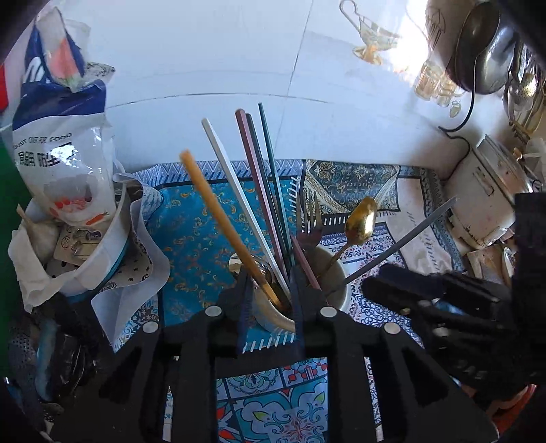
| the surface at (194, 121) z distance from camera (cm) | 23.2 |
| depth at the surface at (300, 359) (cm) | 21.3 |
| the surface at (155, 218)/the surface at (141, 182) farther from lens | surface at (155, 218) |
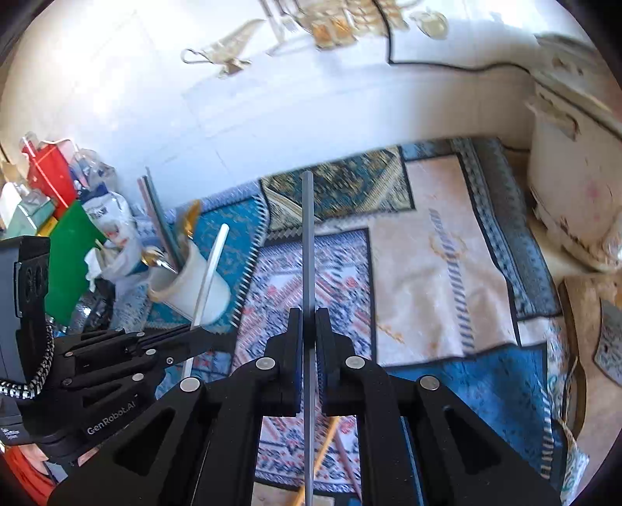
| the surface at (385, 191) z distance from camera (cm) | 34.7 |
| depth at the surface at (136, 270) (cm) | 40.6 |
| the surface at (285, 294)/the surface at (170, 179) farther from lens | surface at (170, 179) |
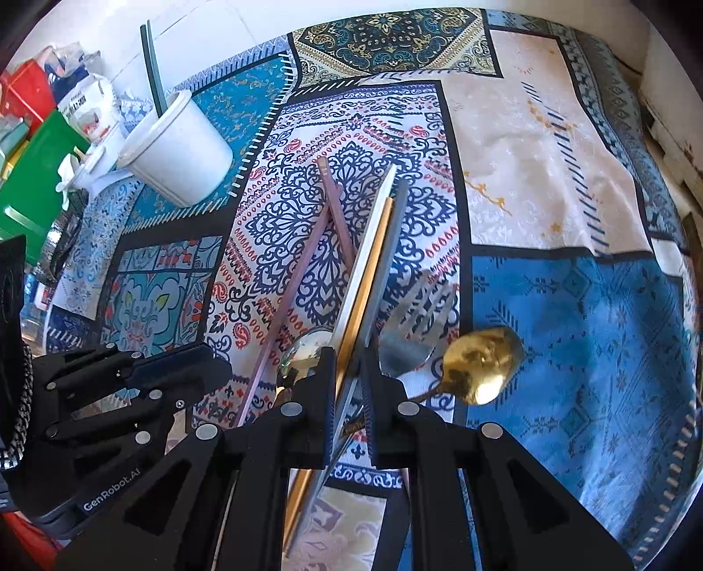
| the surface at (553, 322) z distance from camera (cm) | 11.1 |
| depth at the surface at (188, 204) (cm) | 22.3 |
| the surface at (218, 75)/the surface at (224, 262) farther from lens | surface at (218, 75) |
